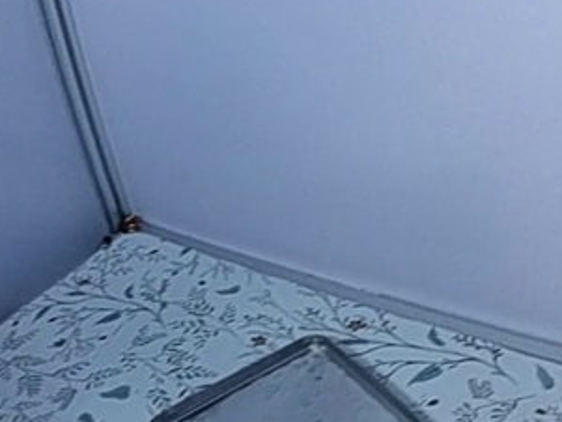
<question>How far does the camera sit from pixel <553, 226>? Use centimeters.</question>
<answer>47.3 centimeters</answer>
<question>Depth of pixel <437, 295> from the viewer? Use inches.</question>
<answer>23.1 inches</answer>
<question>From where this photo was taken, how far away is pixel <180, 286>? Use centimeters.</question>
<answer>69.3 centimeters</answer>
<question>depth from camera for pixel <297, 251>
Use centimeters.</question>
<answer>68.8 centimeters</answer>
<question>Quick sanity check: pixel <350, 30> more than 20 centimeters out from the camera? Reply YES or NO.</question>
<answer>YES</answer>
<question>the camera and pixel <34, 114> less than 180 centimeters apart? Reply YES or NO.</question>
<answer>YES</answer>
